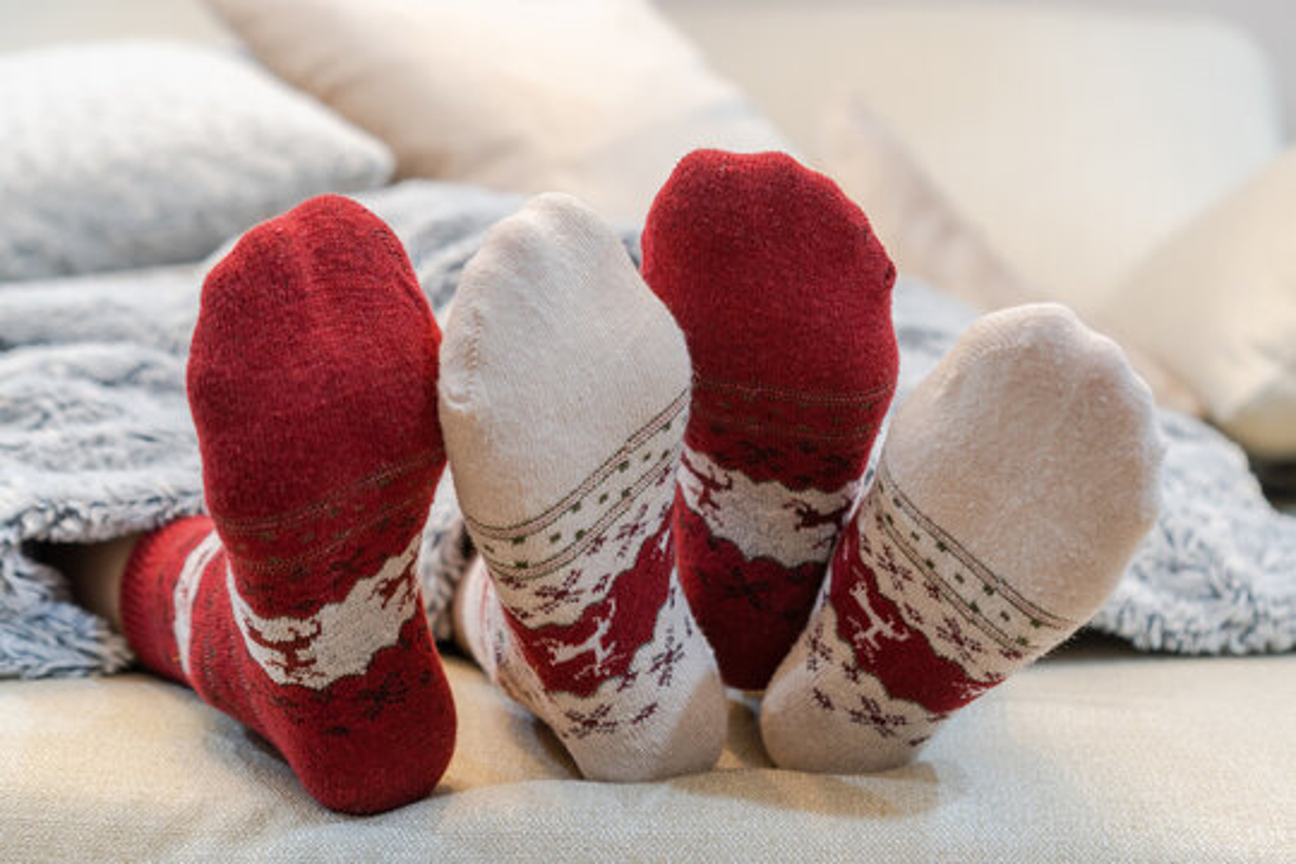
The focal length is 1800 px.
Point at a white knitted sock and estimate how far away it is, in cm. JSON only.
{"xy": [579, 493], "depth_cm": 69.4}
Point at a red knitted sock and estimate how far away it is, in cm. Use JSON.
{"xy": [310, 510], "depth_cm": 66.1}
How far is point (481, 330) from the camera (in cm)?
66.7
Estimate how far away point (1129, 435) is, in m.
0.682
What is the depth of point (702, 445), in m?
0.781
